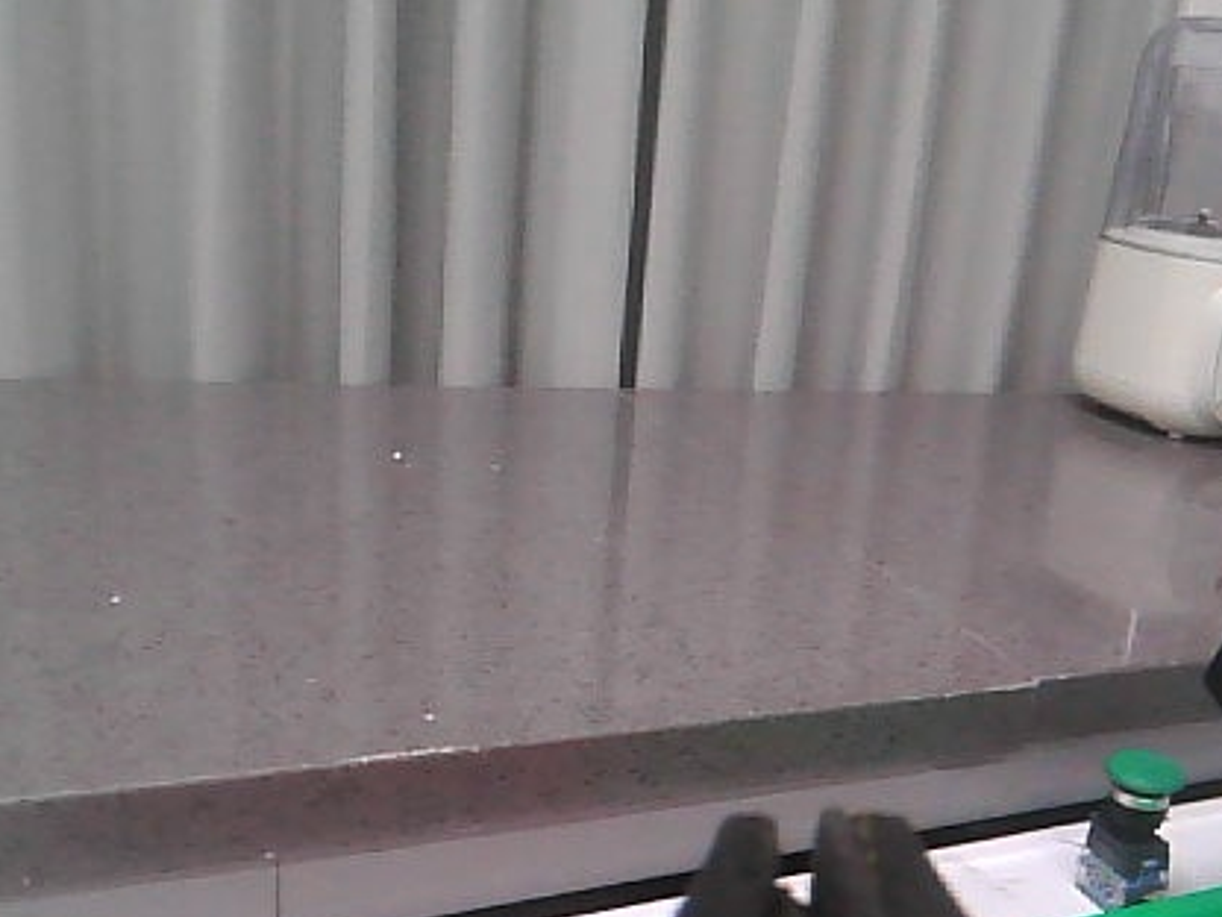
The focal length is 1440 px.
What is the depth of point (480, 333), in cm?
121.9
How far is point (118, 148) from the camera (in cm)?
106.5
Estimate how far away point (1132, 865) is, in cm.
71.9
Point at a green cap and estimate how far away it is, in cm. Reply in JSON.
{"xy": [1135, 771], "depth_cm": 71.6}
